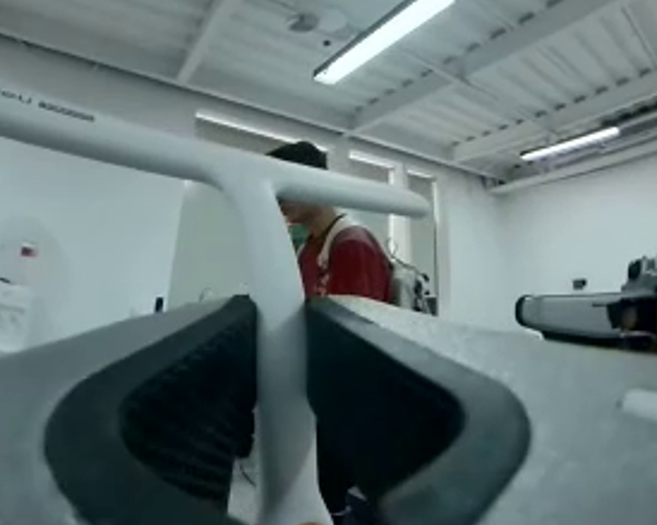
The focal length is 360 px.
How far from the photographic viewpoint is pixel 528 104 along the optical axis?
3.398 metres

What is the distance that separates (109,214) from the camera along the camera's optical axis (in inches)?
99.47

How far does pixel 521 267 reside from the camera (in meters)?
5.475

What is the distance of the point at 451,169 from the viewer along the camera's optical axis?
5.090 m

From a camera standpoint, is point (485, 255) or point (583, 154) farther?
point (485, 255)

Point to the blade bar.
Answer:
(111, 137)

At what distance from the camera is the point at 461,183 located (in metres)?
5.205

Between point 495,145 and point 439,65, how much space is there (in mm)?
1981

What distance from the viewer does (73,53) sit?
2.064m

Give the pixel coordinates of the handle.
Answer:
(274, 341)

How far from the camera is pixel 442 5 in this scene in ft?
5.066

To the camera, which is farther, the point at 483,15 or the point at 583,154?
the point at 583,154

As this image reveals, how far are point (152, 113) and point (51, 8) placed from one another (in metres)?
1.218

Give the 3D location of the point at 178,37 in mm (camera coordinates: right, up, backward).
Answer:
(-1151, 1659, -2221)

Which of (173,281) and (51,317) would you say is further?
(173,281)

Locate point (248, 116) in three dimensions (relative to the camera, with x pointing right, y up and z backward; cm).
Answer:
(-78.1, 139.5, -326.7)

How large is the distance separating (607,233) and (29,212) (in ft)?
20.530

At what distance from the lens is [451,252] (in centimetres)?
493.9

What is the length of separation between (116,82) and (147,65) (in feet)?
1.080
